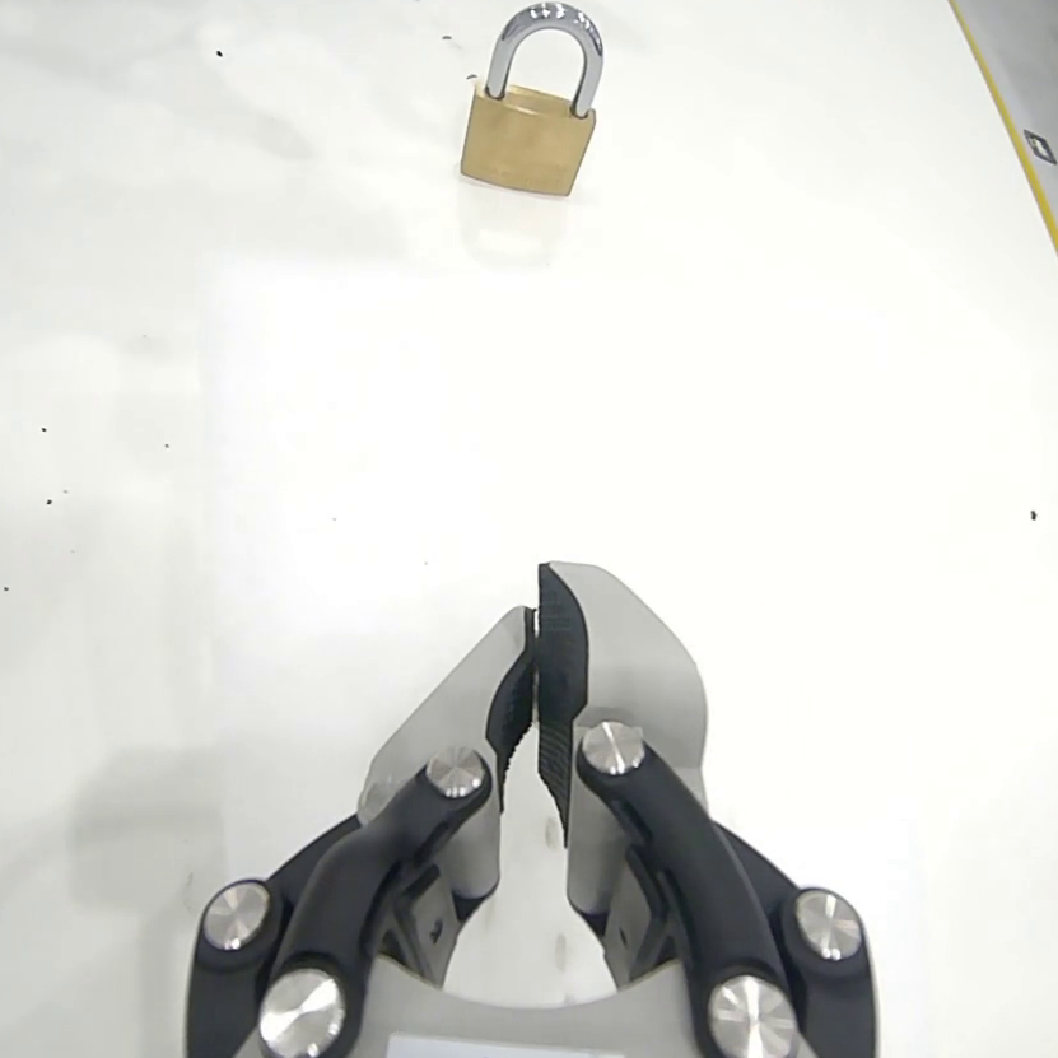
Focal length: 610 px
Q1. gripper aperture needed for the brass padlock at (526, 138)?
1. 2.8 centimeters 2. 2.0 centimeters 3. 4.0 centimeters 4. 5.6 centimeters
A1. 3.

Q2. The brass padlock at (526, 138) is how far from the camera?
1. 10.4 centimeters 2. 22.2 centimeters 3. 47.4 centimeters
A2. 2.

